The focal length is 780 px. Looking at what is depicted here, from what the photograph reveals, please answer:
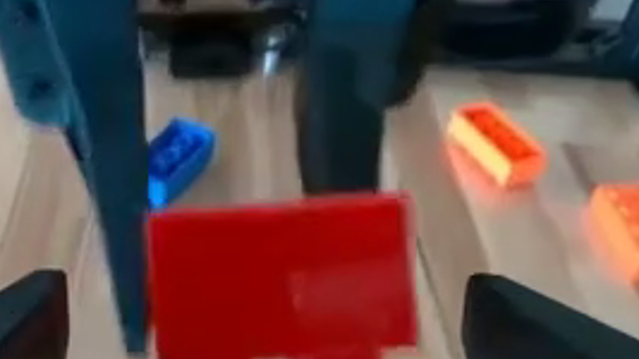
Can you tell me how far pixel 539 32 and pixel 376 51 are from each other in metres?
0.055

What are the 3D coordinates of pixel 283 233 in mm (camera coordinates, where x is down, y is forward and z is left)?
(7, 96, 5)

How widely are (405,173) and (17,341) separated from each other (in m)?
0.480

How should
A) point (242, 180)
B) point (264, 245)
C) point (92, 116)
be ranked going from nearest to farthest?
point (264, 245), point (92, 116), point (242, 180)

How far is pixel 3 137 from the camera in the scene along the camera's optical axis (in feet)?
1.661

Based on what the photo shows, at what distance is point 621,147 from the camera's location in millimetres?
619

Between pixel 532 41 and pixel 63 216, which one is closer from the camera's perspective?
pixel 532 41

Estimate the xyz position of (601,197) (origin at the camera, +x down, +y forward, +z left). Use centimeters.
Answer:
(1.2, 54.0, -18.3)

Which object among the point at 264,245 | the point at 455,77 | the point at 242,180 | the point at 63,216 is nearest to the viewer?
the point at 264,245

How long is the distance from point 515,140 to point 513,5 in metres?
0.388

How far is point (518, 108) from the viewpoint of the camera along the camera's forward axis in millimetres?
637

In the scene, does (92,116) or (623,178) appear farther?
(623,178)

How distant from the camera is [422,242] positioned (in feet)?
1.644

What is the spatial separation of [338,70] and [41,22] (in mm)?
60

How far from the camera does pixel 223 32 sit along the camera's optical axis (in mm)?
186

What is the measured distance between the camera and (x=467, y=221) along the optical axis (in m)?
0.522

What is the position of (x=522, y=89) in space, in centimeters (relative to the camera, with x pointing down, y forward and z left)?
(-7.4, 66.1, -16.3)

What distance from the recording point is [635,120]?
0.652 metres

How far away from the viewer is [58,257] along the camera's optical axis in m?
0.437

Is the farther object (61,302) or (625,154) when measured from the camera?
(625,154)

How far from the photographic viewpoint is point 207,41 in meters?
0.188

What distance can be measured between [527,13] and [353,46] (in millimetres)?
54
